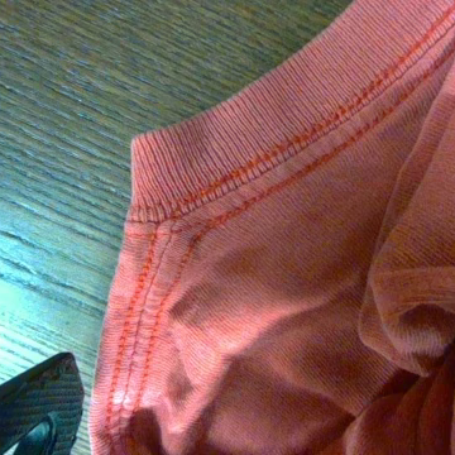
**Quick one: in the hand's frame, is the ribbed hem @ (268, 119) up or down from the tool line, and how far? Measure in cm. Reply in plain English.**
I'd say 5.2cm up.

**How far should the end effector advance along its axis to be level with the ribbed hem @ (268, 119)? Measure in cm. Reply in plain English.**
About 3.1cm along the axis.

